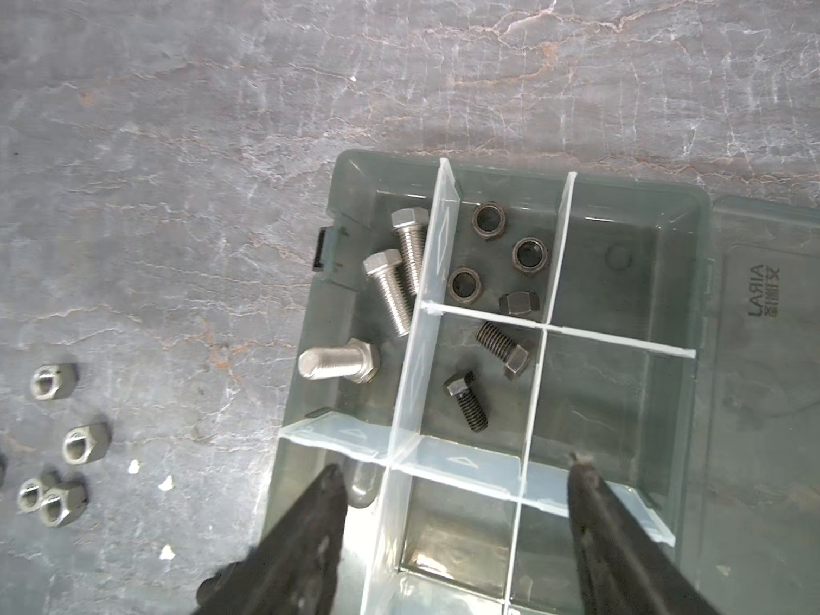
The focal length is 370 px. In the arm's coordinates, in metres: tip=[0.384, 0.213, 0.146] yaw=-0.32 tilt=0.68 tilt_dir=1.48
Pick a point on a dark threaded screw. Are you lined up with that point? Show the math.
Dark threaded screw: pixel (457, 385)
Spot straight below the gripper: (488, 415)
Offset right in the image ≈ -0.016 m
Offset up in the image ≈ 0.017 m
Image right, in the arm's axes = (cos(yaw), sin(yaw)) = (cos(-0.32), sin(-0.32)) = (0.949, -0.315)
Image up, in the arm's axes = (-sin(yaw), cos(yaw)) = (0.315, 0.949)
Move = offset right × image right + offset up × image up = -0.016 × (0.949, -0.315) + 0.017 × (0.315, 0.949) = (-0.010, 0.021) m
New position = tip + move = (0.384, 0.213) + (-0.010, 0.021) = (0.374, 0.234) m
Length of the move = √((-0.010)² + 0.021²) = 0.023 m
Lined up (within 0.02 m)? 0.023 ≥ 0.02, so no
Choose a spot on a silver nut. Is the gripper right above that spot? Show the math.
Silver nut: pixel (84, 446)
Spot straight below the gripper: (488, 415)
Offset right in the image ≈ -0.295 m
Offset up in the image ≈ -0.029 m
Image right, in the arm's axes = (cos(yaw), sin(yaw)) = (cos(-0.32), sin(-0.32)) = (0.949, -0.315)
Image up, in the arm's axes = (-sin(yaw), cos(yaw)) = (0.315, 0.949)
Move = offset right × image right + offset up × image up = -0.295 × (0.949, -0.315) + (-0.029) × (0.315, 0.949) = (-0.289, 0.065) m
New position = tip + move = (0.384, 0.213) + (-0.289, 0.065) = (0.095, 0.278) m
Length of the move = √((-0.289)² + 0.065²) = 0.296 m
Lined up (within 0.02 m)? 0.296 ≥ 0.02, so no
